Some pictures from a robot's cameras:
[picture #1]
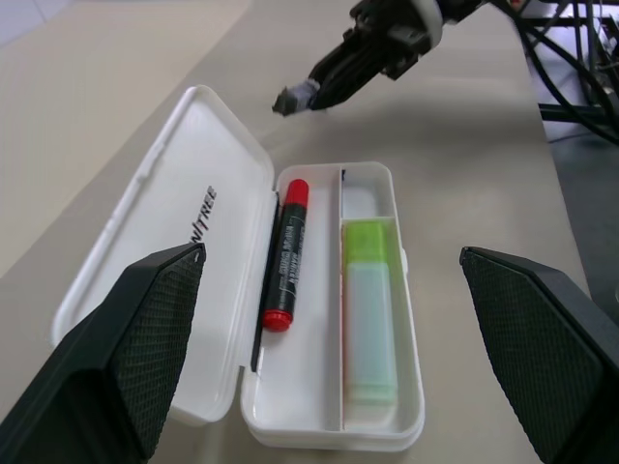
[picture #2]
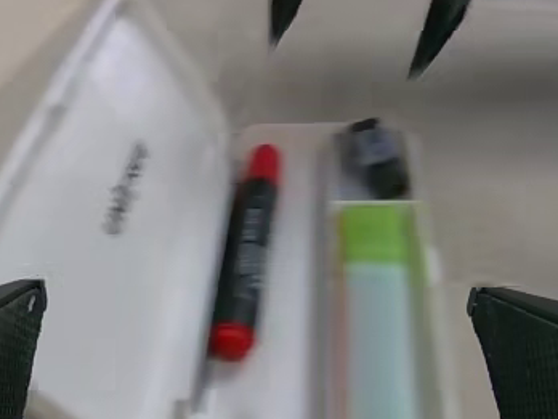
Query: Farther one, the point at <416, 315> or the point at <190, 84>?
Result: point at <190, 84>
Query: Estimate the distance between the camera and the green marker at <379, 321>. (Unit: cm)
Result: 22.5
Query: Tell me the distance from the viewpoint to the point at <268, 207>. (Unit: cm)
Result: 27.7
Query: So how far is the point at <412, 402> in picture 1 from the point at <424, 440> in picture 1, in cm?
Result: 1.8
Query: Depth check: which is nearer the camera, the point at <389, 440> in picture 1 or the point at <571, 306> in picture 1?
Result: point at <571, 306> in picture 1
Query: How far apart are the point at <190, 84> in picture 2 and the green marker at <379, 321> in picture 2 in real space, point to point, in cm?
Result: 14.8
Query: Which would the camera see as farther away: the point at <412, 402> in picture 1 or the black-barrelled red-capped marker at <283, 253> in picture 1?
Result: black-barrelled red-capped marker at <283, 253> in picture 1
